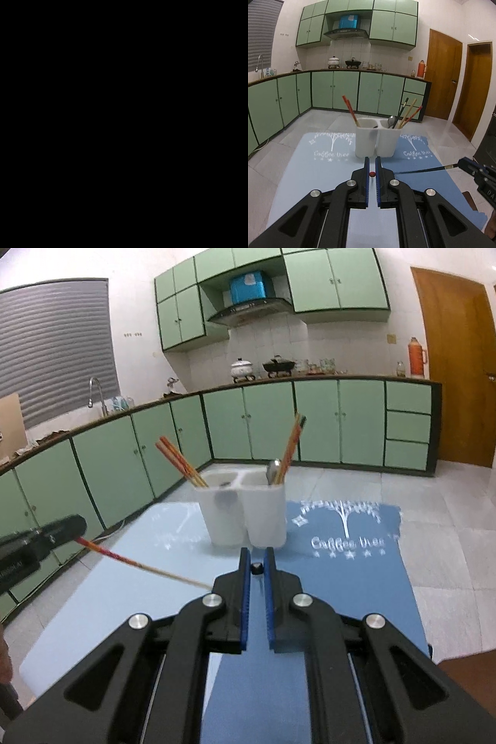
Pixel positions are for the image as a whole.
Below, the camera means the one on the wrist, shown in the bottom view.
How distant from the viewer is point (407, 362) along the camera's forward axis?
61.15 inches

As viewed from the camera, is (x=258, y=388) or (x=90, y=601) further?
(x=258, y=388)

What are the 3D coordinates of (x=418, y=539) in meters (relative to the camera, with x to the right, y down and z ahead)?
(0.898, 0.229, 0.988)

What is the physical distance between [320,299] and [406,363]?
2.848 feet

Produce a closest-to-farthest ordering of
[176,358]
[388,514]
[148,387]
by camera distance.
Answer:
[388,514] < [148,387] < [176,358]

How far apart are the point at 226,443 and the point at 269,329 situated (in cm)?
131.1

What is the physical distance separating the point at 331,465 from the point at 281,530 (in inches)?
66.57

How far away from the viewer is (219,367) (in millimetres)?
2482

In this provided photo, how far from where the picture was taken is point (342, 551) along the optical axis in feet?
1.203

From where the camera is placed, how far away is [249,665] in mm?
222

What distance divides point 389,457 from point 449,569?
1.097 metres

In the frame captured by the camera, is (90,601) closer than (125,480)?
Yes

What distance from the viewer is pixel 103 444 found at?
135.0 centimetres

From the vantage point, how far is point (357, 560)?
340mm

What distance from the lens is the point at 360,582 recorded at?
302 millimetres

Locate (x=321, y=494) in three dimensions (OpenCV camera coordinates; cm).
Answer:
(50.5, -1.1, 157.4)

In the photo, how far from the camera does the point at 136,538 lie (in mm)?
494
